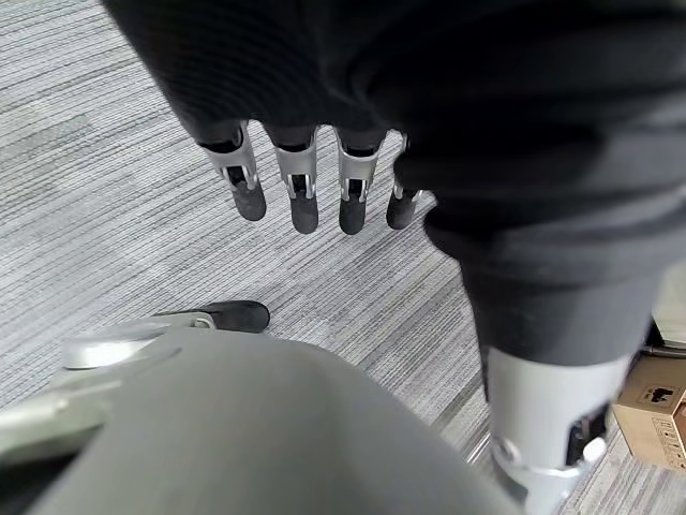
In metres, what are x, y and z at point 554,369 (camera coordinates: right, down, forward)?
(0.041, 0.018, 0.067)

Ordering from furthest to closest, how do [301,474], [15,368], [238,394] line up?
1. [15,368]
2. [238,394]
3. [301,474]

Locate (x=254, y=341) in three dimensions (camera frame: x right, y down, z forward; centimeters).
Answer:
(-4.4, 3.0, 15.3)

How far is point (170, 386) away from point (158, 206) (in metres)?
0.43

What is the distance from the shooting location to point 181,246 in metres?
0.48

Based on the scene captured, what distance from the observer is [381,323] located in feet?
1.94

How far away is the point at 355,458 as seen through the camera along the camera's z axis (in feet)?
0.28

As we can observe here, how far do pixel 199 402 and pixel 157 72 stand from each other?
0.10 meters

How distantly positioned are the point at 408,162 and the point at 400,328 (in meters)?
0.56

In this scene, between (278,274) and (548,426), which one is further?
(278,274)

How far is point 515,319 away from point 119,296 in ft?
1.69

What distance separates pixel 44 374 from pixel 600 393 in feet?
1.84

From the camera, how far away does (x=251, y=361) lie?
0.13 m

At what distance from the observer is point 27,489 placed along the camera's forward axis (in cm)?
9.9

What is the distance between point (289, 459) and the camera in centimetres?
8.9

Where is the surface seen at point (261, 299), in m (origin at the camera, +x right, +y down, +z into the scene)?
(-0.139, 0.036, 0.520)

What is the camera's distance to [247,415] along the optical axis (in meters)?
0.10

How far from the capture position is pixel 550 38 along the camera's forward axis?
0.04 m

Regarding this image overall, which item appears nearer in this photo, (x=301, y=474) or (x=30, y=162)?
(x=301, y=474)

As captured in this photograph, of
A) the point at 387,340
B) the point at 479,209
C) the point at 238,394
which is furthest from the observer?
the point at 387,340

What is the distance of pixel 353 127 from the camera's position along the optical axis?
0.09 metres

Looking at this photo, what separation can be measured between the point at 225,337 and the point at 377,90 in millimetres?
135
